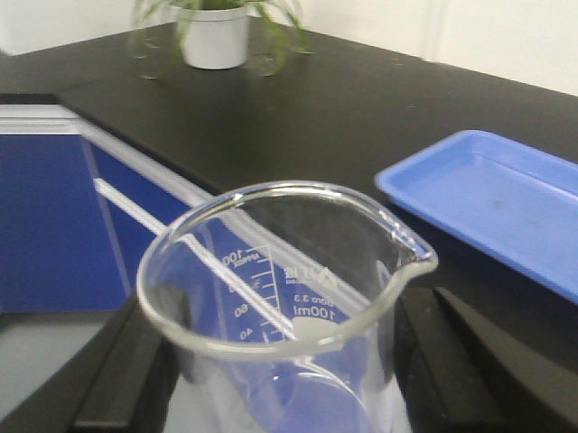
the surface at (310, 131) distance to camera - 30.9 inches
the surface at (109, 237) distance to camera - 45.1 inches
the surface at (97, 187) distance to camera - 41.2 inches
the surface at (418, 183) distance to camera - 25.4 inches
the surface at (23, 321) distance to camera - 55.1 inches
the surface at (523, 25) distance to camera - 37.2 inches
